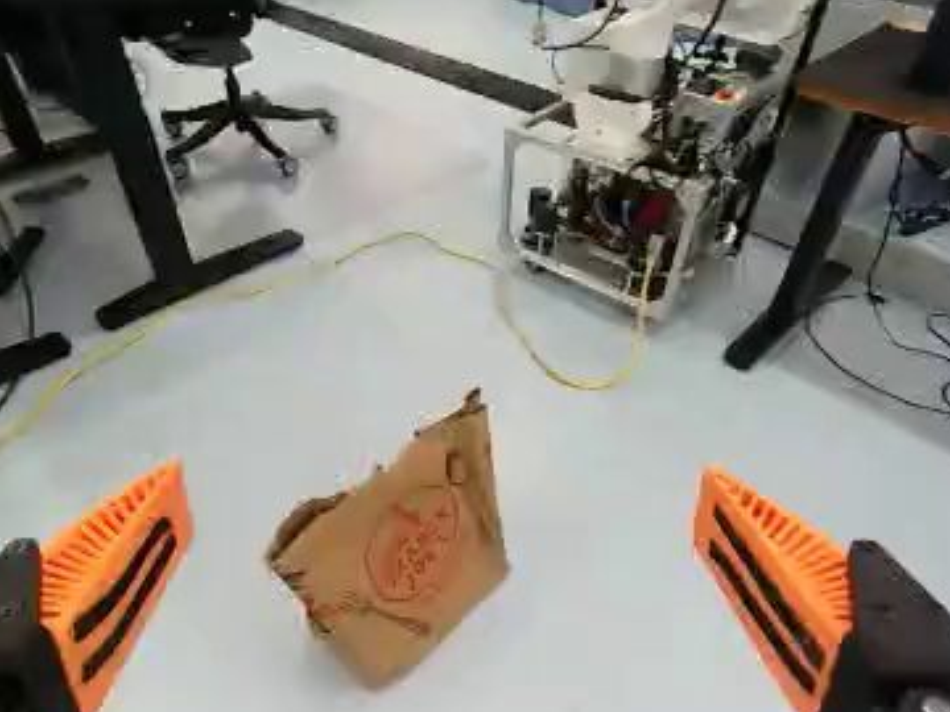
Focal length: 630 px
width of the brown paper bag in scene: 32.8 centimeters.
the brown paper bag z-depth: 88.9 centimeters.
